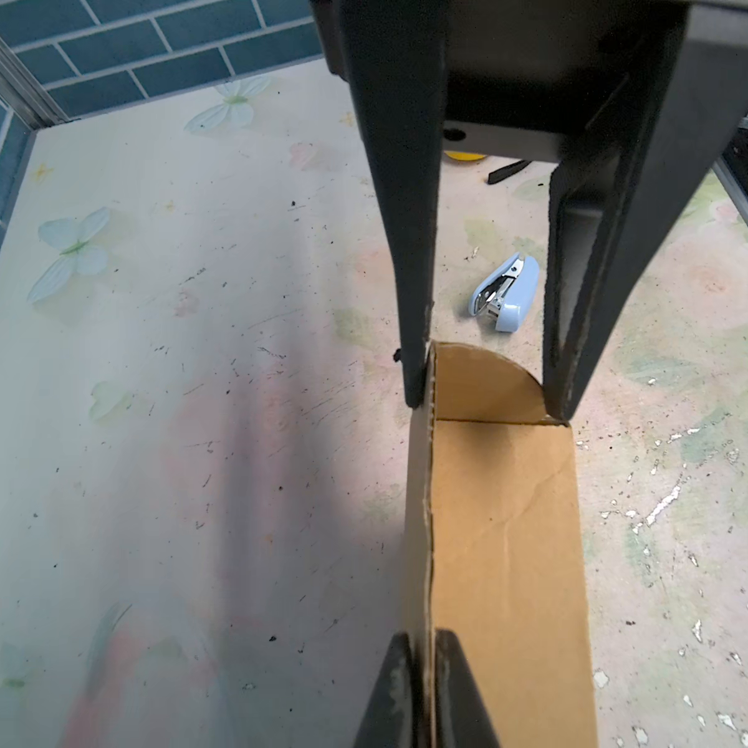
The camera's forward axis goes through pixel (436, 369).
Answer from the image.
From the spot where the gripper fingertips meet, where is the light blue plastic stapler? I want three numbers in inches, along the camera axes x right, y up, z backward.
[2.4, 5.1, -8.7]
